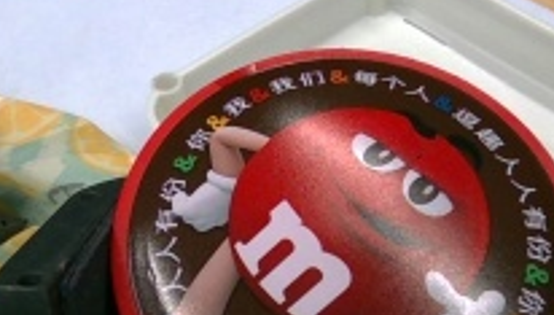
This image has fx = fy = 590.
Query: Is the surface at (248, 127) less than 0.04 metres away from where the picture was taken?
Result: No
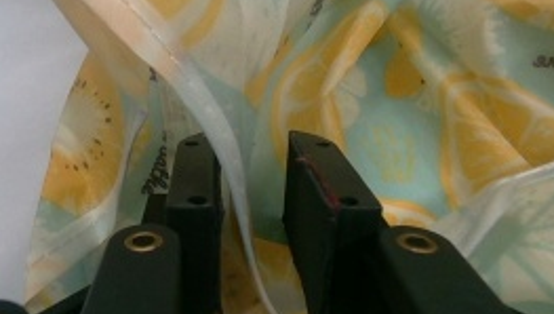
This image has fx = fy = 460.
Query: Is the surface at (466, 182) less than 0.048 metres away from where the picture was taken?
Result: No
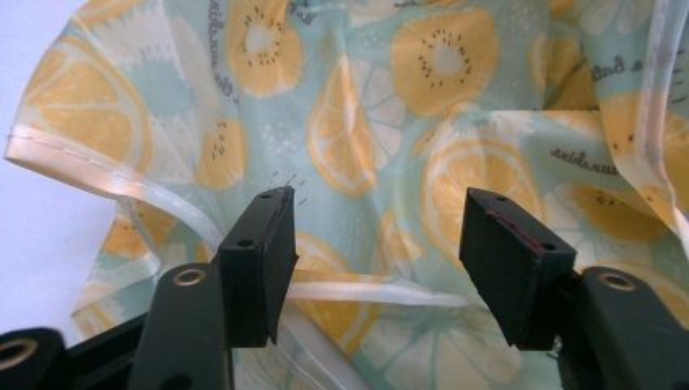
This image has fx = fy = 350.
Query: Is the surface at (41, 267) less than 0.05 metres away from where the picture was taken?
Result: No
